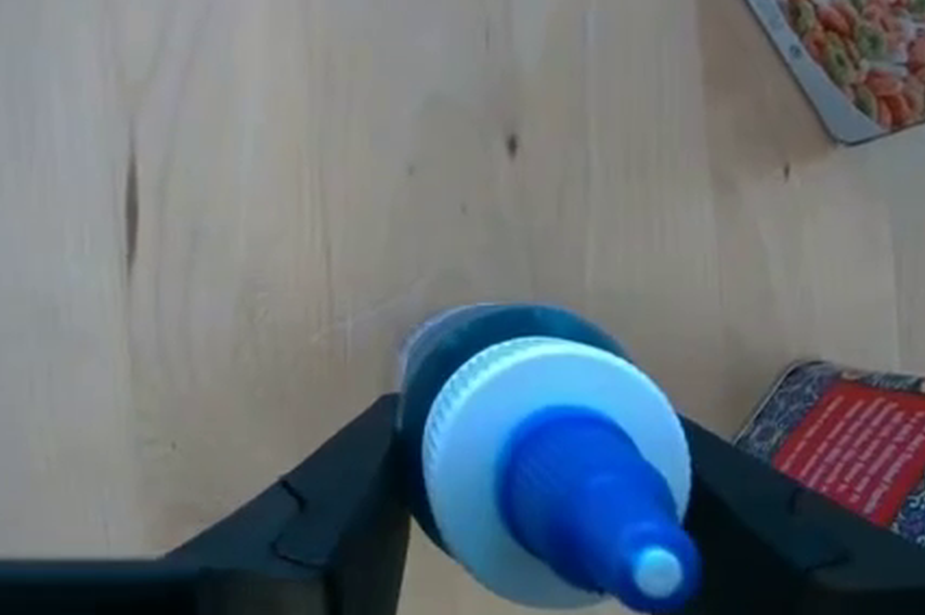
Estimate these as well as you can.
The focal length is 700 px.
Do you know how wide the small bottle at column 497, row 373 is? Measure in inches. 1.3 inches
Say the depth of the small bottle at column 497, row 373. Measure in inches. 2.8 inches
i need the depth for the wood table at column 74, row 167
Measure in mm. 155 millimeters
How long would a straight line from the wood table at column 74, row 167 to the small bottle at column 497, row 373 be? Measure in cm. 12.8 centimeters
